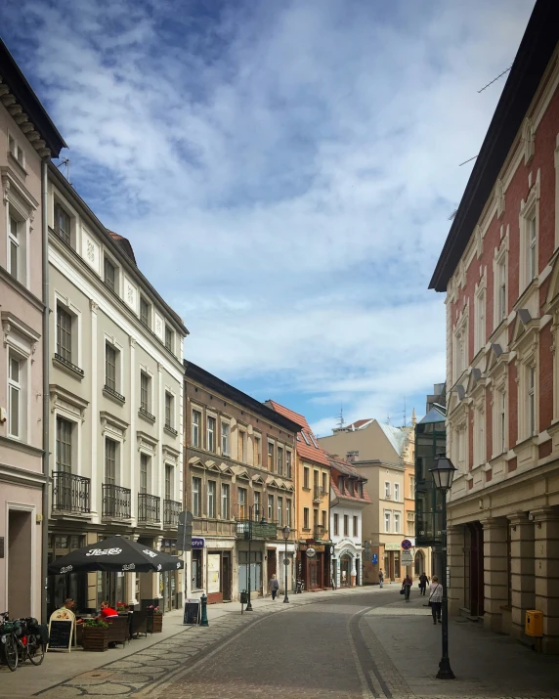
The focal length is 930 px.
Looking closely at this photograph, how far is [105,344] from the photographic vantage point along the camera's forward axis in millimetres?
27812

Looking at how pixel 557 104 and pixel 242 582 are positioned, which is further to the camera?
pixel 242 582

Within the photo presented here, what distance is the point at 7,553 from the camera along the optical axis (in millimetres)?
19672

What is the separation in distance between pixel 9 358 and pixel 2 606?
16.8ft

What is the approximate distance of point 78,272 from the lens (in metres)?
25.0

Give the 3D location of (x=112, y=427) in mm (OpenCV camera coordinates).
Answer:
(-5053, 2371, 28234)

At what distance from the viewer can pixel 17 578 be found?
20.3 metres

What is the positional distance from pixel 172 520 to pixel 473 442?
1224 centimetres

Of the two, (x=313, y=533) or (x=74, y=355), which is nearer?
(x=74, y=355)

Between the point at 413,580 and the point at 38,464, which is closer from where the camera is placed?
the point at 38,464

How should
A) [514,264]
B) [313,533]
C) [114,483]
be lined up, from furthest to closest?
1. [313,533]
2. [114,483]
3. [514,264]

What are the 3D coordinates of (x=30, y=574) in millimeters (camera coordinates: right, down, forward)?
(-5435, 4912, 20344)

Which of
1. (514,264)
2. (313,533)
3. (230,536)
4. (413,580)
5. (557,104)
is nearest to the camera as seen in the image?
(557,104)

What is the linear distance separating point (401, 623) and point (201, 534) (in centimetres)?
1241

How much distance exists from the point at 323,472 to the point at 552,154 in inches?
1864

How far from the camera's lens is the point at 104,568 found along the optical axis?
72.6ft

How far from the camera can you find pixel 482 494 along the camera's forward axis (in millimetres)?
27203

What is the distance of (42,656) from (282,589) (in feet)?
122

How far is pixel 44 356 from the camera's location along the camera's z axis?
70.7 feet

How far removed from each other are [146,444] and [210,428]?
1107 cm

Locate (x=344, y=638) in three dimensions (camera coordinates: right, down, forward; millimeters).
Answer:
(1773, 7894, 25406)

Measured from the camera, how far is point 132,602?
2966 cm

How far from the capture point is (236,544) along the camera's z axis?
46.7 metres
